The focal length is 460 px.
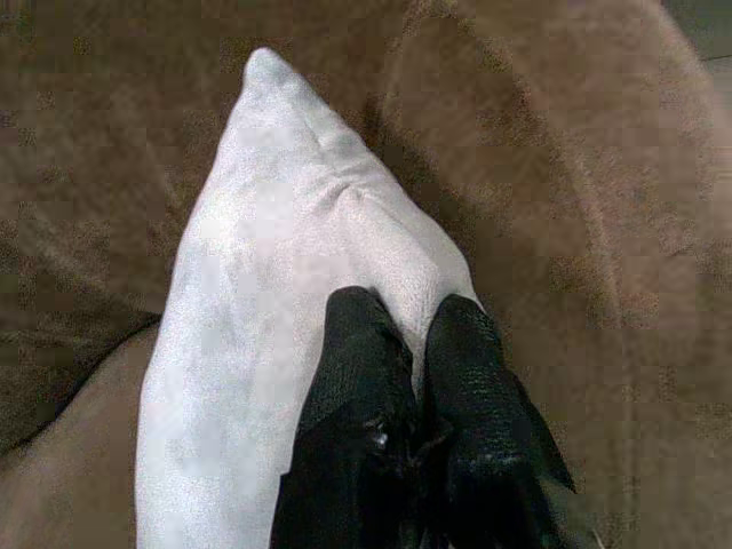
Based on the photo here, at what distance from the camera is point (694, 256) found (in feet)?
0.59

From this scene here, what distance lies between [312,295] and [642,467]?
17.4cm

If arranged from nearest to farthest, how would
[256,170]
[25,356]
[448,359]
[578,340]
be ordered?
[448,359]
[256,170]
[578,340]
[25,356]

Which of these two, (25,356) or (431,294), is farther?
(25,356)

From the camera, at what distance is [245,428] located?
12.7 cm

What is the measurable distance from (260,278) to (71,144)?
0.975ft

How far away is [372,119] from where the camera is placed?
266mm

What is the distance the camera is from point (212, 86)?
29.2cm

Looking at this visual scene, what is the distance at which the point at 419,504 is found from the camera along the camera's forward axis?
6.1 centimetres

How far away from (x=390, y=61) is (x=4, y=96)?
0.955ft

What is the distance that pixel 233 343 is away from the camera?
14.0 centimetres

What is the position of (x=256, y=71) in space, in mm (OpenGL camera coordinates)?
(-49, 88, -205)

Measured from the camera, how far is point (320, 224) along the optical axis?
4.96 inches

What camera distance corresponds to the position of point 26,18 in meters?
0.31

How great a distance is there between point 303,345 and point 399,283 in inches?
1.60

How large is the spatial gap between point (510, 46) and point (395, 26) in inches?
2.47

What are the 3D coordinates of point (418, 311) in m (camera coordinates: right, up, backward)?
(0.009, -0.007, -0.082)

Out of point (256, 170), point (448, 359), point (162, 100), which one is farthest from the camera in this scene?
point (162, 100)

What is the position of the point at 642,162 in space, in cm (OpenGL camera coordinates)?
(11.6, 4.5, -19.3)

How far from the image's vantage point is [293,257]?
0.13 m

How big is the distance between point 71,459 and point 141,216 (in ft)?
1.08

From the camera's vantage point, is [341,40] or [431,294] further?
[341,40]

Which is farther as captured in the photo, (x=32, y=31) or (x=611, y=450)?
(x=32, y=31)
